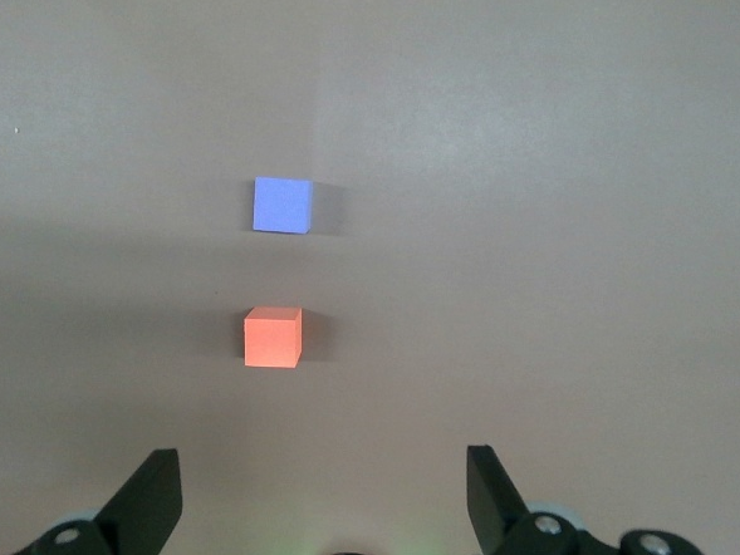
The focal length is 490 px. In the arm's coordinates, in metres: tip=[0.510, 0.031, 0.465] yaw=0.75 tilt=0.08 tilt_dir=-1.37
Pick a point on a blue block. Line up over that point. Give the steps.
Blue block: pixel (282, 207)
Going straight down, the gripper lands at: (359, 256)
Gap right in the image ~ -0.086 m
Gap up in the image ~ 0.066 m
Image right, in the arm's axes = (cos(yaw), sin(yaw)) = (cos(0.75), sin(0.75)) = (0.732, 0.682)
Image up, in the arm's axes = (-sin(yaw), cos(yaw)) = (-0.682, 0.732)
Move = gap right * image right + gap up * image up = -0.086 * (0.732, 0.682) + 0.066 * (-0.682, 0.732) = (-0.108, -0.010) m
Target = tip + move = (0.510, 0.031) + (-0.108, -0.010) = (0.402, 0.021) m
Length of the move = sqrt((-0.108)**2 + (-0.010)**2) = 0.108 m
Lined up before the move (within 0.02 m)? 0.108 >= 0.02, so no
